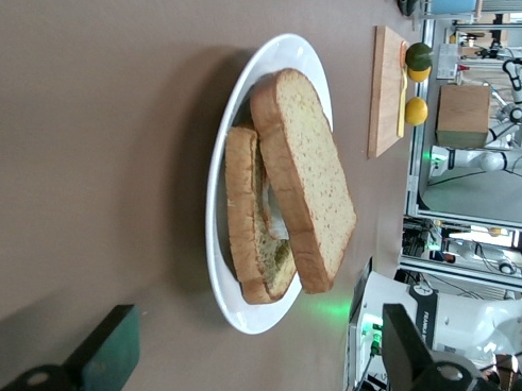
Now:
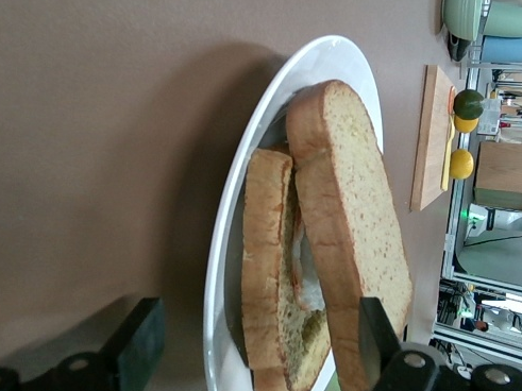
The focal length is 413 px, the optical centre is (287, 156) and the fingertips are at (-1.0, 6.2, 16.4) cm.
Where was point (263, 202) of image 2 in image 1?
[238, 165]
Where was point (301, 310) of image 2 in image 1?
[272, 239]
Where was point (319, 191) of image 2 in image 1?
[277, 154]
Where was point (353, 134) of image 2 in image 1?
[302, 108]
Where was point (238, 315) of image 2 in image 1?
[227, 245]
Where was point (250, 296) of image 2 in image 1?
[235, 231]
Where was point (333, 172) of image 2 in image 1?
[286, 140]
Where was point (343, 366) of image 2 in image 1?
[302, 269]
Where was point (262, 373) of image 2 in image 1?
[247, 283]
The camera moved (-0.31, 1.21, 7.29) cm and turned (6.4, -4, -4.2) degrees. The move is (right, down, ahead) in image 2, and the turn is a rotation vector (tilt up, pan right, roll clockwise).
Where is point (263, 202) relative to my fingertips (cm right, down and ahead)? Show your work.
In image 1: (238, 165)
Lens distortion: small
Without the rotation = (238, 165) rotated by (-6.4, 4, 4.2) degrees = (265, 209)
Parallax in y = 209 - 202 = 7 px, too small to triangulate
Depth by eye ≈ 17.0 cm
Right of the camera = (x - centre x) · depth / focal length = (263 - 287) · 17.0 / 413 = -1.0 cm
Down from the camera = (y - centre y) · depth / focal length = (202 - 156) · 17.0 / 413 = 1.9 cm
From the fingertips = (right, down, depth) - fingertips = (-1.0, 1.9, 17.0) - (-1.0, 6.2, 16.4) = (0.0, -4.3, 0.6) cm
Between the fingers? no
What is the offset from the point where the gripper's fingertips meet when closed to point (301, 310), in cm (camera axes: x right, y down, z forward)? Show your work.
In image 1: (272, 239)
Lens distortion: small
Without the rotation = (272, 239) rotated by (-6.4, 4, 4.2) degrees = (293, 288)
Parallax in y = 288 - 310 = -22 px
Pixels from centre = 288 - 156 = 132 px
Depth = (focal length · move down - pixels from centre · move ahead) / parallax = (413 · 1.21 - 132 · 7.29) / (-22) = (499.73 - 962.28) / (-22) = -462.55 / (-22) = 21.0 cm
Right of the camera = (x - centre x) · depth / focal length = (301 - 287) · 21.0 / 413 = 0.7 cm
Down from the camera = (y - centre y) · depth / focal length = (310 - 156) · 21.0 / 413 = 7.8 cm
From the fingertips = (right, down, depth) - fingertips = (0.7, 7.8, 21.0) - (-1.0, 6.2, 16.4) = (1.7, 1.6, 4.6) cm
Between the fingers? no
